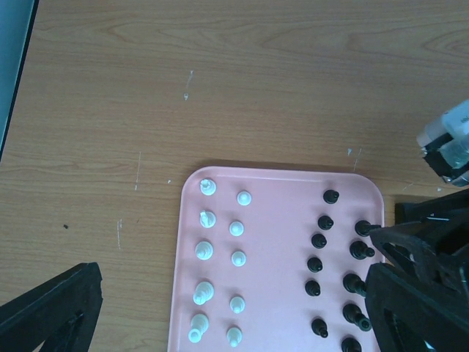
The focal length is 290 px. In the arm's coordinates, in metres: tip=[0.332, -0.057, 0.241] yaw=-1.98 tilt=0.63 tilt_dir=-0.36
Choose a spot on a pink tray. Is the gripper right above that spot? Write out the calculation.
Pink tray: at (279, 220)
Going straight down, the gripper lands at: (242, 248)
Gap right in the picture ≈ 0.041 m
Gap up in the picture ≈ 0.030 m
Picture right, in the arm's axes = (cos(yaw), sin(yaw)) = (cos(-1.98), sin(-1.98)) = (-0.398, -0.917)
Picture up, in the arm's axes = (-sin(yaw), cos(yaw)) = (0.917, -0.398)
Move = gap right × picture right + gap up × picture up = 0.041 × (-0.398, -0.917) + 0.030 × (0.917, -0.398) = (0.011, -0.050) m
Goal = tip + move = (0.332, -0.057) + (0.011, -0.050) = (0.343, -0.107) m
Distance to move = √(0.011² + (-0.050)²) = 0.051 m
Lined up (within 0.02 m)? 0.051 ≥ 0.02, so no
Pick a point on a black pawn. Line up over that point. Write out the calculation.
Black pawn: at (352, 312)
Going straight down, the gripper lands at: (242, 248)
Gap right in the picture ≈ 0.113 m
Gap up in the picture ≈ -0.064 m
Picture right, in the arm's axes = (cos(yaw), sin(yaw)) = (cos(-1.98), sin(-1.98)) = (-0.398, -0.917)
Picture up, in the arm's axes = (-sin(yaw), cos(yaw)) = (0.917, -0.398)
Move = gap right × picture right + gap up × picture up = 0.113 × (-0.398, -0.917) + (-0.064) × (0.917, -0.398) = (-0.104, -0.078) m
Goal = tip + move = (0.332, -0.057) + (-0.104, -0.078) = (0.228, -0.135) m
Distance to move = √((-0.104)² + (-0.078)²) = 0.130 m
Already lined up (within 0.02 m)? 0.130 ≥ 0.02, so no
